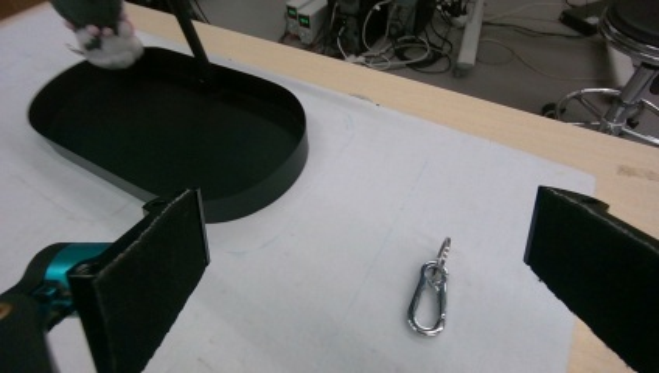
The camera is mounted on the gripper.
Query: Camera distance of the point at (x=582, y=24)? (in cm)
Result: 160 centimeters
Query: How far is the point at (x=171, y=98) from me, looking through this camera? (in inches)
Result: 15 inches
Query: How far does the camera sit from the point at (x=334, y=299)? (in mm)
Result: 221 millimeters
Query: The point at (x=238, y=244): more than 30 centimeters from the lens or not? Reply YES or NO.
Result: NO
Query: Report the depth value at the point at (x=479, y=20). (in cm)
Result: 158 centimeters
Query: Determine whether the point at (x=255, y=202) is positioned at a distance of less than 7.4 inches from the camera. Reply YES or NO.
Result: NO
